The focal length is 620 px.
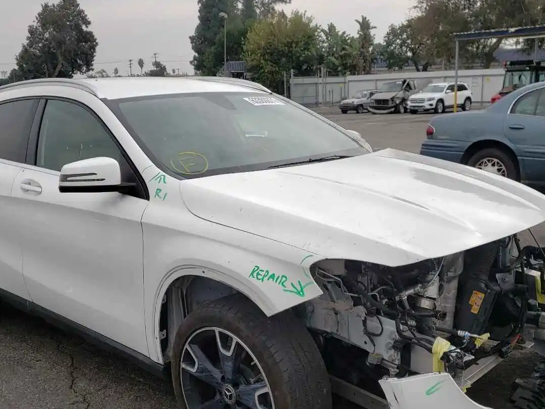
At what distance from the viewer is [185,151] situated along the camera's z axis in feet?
10.1

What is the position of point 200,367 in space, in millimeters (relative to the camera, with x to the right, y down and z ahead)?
(-310, 706, 2666)

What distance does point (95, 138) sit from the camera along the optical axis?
328cm

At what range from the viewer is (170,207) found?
2.76 m

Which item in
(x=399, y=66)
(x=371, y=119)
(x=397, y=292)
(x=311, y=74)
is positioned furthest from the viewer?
(x=399, y=66)

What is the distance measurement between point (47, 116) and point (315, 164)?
1639 millimetres

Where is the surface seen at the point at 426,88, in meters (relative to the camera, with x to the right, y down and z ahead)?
(7.80, -5.87, 31.33)

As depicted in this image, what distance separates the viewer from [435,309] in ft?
7.91

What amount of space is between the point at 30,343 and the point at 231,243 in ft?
7.87

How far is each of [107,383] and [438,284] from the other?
6.89 feet

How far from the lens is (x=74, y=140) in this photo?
345cm

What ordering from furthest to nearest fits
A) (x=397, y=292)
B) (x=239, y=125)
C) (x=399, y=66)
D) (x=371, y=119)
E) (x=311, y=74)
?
(x=399, y=66), (x=311, y=74), (x=371, y=119), (x=239, y=125), (x=397, y=292)

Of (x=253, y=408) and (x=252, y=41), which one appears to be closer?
(x=253, y=408)

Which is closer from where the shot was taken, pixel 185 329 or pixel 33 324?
pixel 185 329

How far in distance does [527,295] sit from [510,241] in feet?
0.88

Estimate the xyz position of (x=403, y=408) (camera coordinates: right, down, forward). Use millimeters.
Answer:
(447, 695, 2063)

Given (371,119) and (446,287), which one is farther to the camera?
(371,119)

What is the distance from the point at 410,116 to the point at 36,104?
2671 centimetres

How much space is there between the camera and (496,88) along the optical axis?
39.6m

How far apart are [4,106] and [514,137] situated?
19.4 feet

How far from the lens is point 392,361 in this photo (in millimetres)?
2358

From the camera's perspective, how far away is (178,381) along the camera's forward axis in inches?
109

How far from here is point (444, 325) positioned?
254 cm
